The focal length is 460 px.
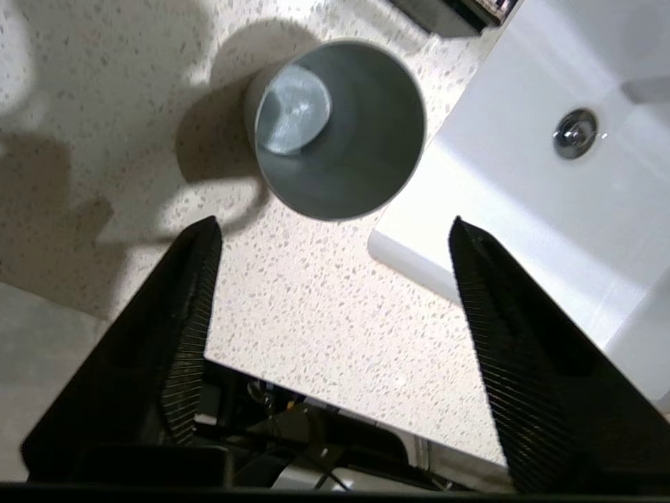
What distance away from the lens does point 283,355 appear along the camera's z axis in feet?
1.190

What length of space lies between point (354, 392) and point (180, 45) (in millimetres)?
302

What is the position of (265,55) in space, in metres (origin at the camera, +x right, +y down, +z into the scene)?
(-0.043, -0.120, 0.278)

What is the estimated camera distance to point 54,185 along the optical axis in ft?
0.870

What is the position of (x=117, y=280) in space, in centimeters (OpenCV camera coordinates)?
(-14.9, 2.0, 29.9)

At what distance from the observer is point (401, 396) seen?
418 millimetres

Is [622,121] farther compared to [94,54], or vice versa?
[622,121]

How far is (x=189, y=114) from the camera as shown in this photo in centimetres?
27.6

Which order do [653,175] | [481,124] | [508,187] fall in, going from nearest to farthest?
[481,124] < [508,187] < [653,175]

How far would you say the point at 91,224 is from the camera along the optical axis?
0.281 m

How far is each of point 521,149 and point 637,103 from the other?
14.4 cm

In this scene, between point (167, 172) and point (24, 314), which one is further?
point (24, 314)

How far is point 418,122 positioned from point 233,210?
147mm

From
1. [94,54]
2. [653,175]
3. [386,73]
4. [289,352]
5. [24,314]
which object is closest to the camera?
[386,73]

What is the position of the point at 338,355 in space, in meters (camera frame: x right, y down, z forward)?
(0.002, 0.087, 0.379)

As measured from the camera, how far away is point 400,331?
0.389m

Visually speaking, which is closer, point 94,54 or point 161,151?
point 94,54

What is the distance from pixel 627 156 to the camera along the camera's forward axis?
0.583m

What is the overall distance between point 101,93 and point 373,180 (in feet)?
0.551

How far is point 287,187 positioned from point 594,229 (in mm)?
518

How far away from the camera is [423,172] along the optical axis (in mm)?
501

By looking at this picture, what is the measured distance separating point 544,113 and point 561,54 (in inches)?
2.39

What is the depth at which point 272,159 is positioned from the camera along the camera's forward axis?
0.286m
